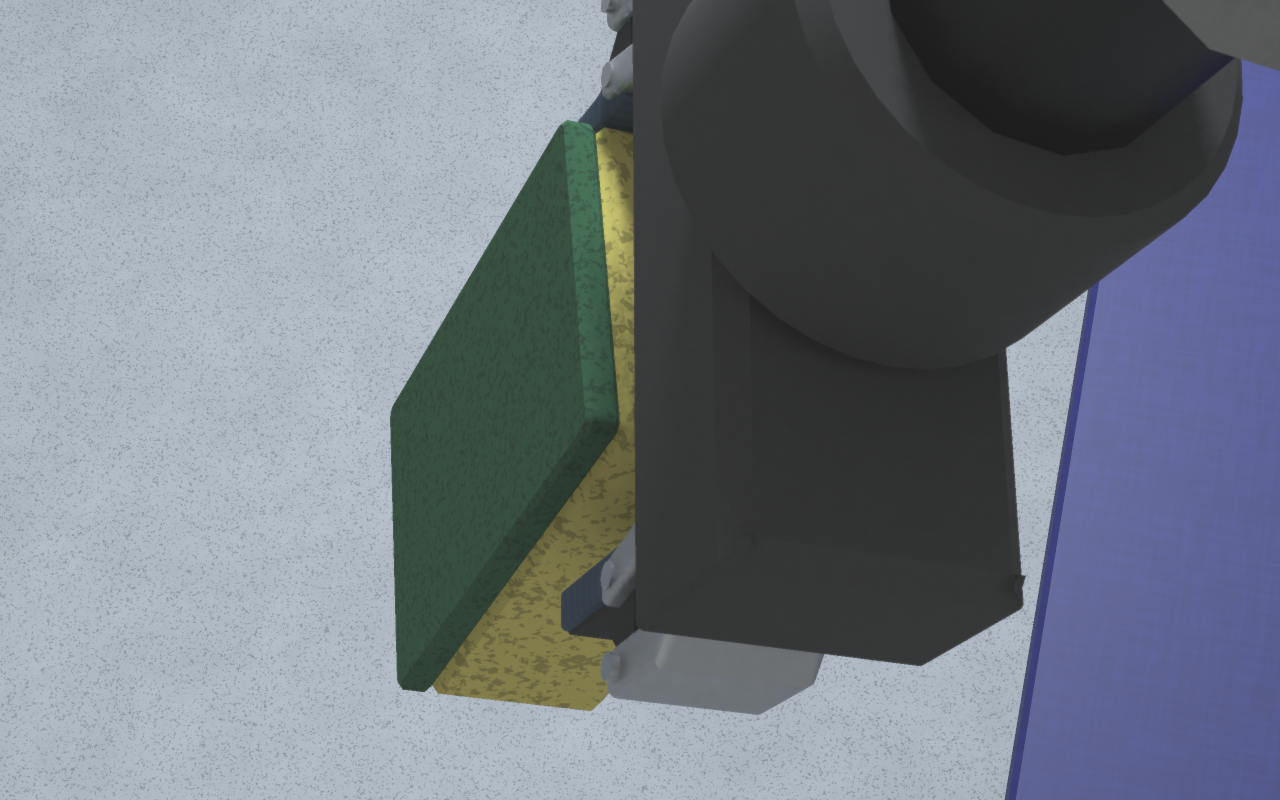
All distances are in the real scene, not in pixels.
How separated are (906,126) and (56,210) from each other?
1530 millimetres

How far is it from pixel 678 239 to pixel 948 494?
55 millimetres

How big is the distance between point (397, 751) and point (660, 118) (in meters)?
1.204

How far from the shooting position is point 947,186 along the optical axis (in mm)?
317

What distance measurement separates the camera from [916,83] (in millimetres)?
319

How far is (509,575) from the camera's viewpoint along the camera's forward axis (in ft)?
1.458

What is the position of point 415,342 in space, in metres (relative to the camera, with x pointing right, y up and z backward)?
(-0.151, 0.039, -1.715)

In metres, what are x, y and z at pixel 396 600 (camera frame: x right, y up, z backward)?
(-0.047, -0.038, -0.489)

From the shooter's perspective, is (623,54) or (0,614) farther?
(0,614)

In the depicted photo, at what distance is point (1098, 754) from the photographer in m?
0.720

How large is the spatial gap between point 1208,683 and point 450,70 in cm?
119.3

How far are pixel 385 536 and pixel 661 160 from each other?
1.268 m

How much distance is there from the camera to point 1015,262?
1.070ft

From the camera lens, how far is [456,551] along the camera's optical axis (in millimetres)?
459

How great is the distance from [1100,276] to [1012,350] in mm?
1375

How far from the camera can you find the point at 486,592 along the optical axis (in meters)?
0.449

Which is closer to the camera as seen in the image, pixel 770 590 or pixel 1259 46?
pixel 1259 46

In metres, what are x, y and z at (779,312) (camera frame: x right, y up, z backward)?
(0.019, 0.012, -0.350)

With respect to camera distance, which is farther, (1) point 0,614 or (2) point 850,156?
(1) point 0,614

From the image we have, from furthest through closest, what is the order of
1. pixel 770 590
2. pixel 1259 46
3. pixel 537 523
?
1. pixel 537 523
2. pixel 770 590
3. pixel 1259 46

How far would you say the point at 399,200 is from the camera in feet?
5.836

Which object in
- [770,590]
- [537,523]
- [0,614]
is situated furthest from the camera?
[0,614]

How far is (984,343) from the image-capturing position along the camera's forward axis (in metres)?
0.353
